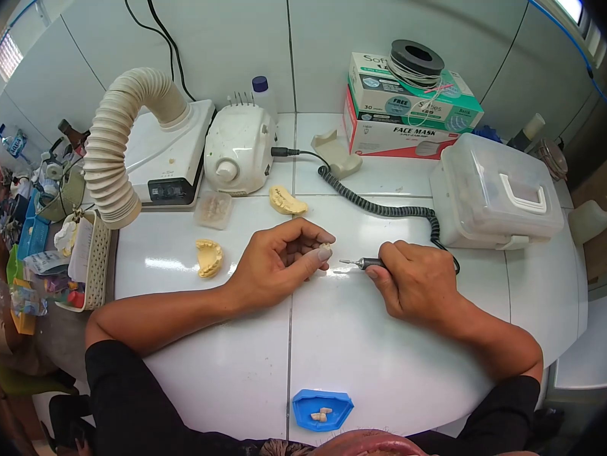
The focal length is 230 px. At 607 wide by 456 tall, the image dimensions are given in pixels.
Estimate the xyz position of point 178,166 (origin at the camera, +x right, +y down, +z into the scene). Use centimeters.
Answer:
(-19.2, -9.4, 31.4)

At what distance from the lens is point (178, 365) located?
0.264 metres

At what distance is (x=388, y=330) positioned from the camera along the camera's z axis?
284 mm

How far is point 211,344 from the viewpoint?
0.284 m

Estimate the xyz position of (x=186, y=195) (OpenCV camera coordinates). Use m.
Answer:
(-0.178, -0.049, 0.322)

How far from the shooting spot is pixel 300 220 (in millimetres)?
268

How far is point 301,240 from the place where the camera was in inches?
11.88

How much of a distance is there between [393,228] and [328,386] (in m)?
0.255

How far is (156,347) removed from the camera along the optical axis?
0.253 m

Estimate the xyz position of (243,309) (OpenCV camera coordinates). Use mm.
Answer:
(-70, 96, 257)

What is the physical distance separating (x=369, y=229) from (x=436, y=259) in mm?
120

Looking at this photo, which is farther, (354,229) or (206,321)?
(354,229)

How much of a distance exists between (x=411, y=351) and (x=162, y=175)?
454 millimetres

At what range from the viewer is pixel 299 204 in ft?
1.124

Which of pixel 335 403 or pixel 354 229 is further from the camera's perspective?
pixel 354 229

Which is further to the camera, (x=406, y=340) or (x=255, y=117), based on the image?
(x=255, y=117)

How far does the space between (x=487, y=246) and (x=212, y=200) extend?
447mm

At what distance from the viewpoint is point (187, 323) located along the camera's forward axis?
0.823 feet

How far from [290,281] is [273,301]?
3.0 centimetres

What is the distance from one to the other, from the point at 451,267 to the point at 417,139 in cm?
21.4

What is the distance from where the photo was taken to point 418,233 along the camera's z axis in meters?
0.344
